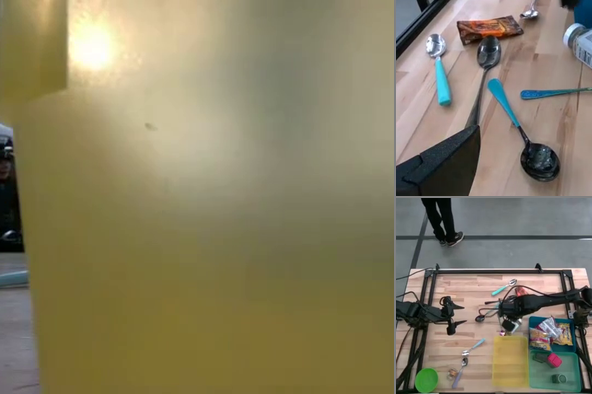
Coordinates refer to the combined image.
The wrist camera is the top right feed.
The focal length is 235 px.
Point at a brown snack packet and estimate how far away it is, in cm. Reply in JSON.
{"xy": [489, 27], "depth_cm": 47.1}
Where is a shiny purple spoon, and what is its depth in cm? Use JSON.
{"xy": [582, 90], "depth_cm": 34.9}
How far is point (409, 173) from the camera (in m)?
0.063
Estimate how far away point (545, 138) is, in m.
0.303
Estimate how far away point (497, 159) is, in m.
0.291
